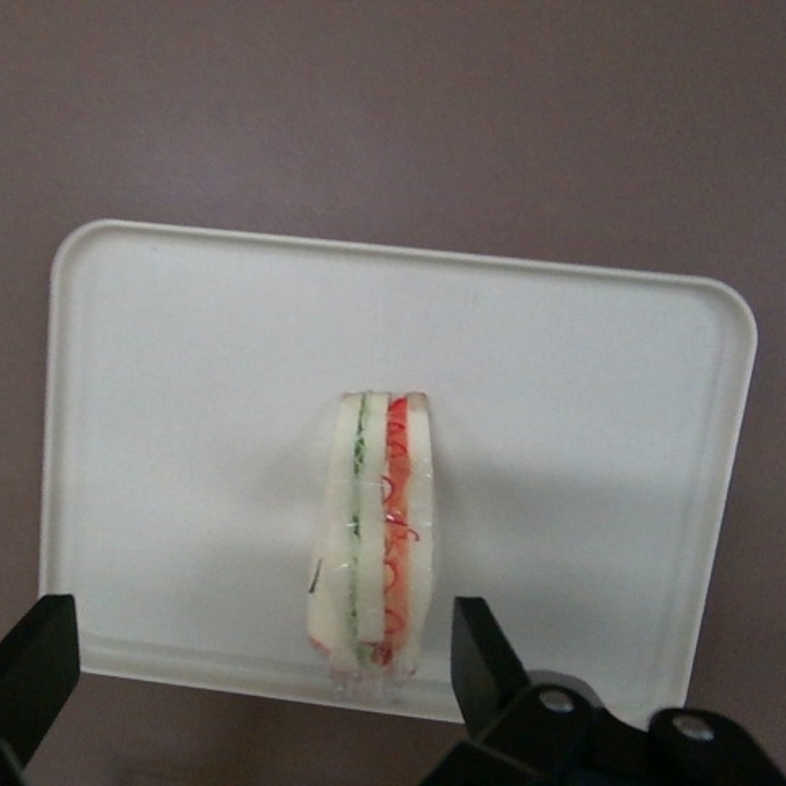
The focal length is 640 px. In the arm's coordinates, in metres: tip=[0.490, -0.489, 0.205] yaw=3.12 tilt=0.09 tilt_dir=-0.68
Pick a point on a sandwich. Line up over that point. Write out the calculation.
Sandwich: pixel (377, 531)
Where the gripper would land: (320, 455)
Offset right in the image: about 0.031 m
Offset up in the image: about -0.025 m
Image right, in the arm's axes = (cos(yaw), sin(yaw)) = (cos(3.12), sin(3.12)) = (-1.000, 0.022)
Image up, in the arm's axes = (-sin(yaw), cos(yaw)) = (-0.022, -1.000)
Move = offset right * image right + offset up * image up = 0.031 * (-1.000, 0.022) + (-0.025) * (-0.022, -1.000) = (-0.030, 0.026) m
New position = tip + move = (0.490, -0.489) + (-0.030, 0.026) = (0.460, -0.463) m
Distance to move = sqrt((-0.030)^2 + 0.026^2) = 0.040 m
Lined up before the move (within 0.02 m)? 0.040 >= 0.02, so no
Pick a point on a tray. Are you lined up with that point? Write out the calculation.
Tray: pixel (184, 377)
Where the gripper would land: (320, 455)
Offset right in the image: about -0.077 m
Offset up in the image: about 0.045 m
Image right, in the arm's axes = (cos(yaw), sin(yaw)) = (cos(3.12), sin(3.12)) = (-1.000, 0.022)
Image up, in the arm's axes = (-sin(yaw), cos(yaw)) = (-0.022, -1.000)
Move = offset right * image right + offset up * image up = -0.077 * (-1.000, 0.022) + 0.045 * (-0.022, -1.000) = (0.076, -0.047) m
New position = tip + move = (0.490, -0.489) + (0.076, -0.047) = (0.566, -0.536) m
Distance to move = sqrt(0.076^2 + (-0.047)^2) = 0.089 m
Lined up (within 0.02 m)? 0.089 >= 0.02, so no
